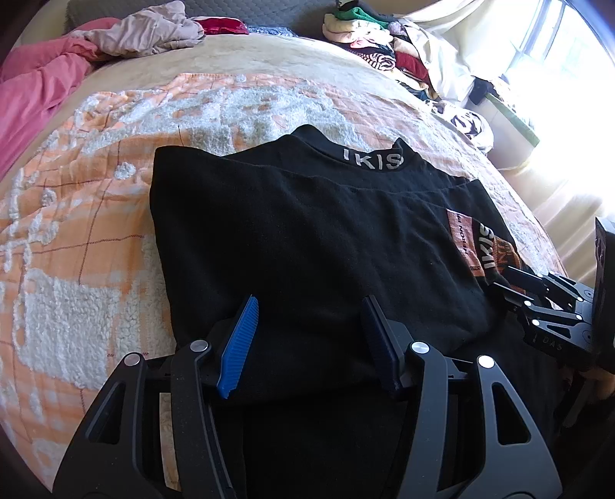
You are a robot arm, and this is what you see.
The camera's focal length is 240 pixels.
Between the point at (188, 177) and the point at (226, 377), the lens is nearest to the point at (226, 377).
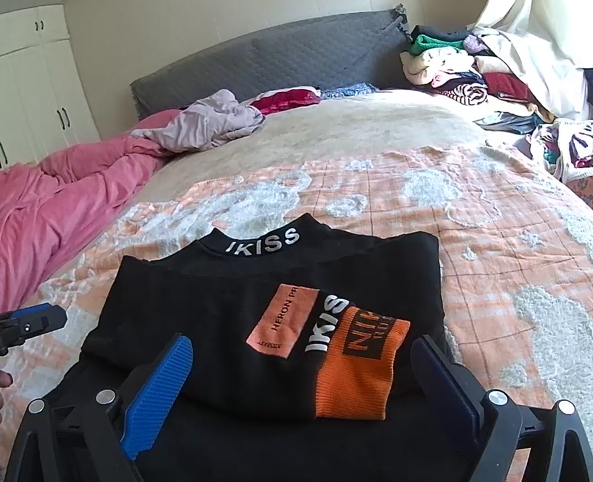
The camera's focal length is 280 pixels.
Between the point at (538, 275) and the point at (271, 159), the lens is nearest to the point at (538, 275).
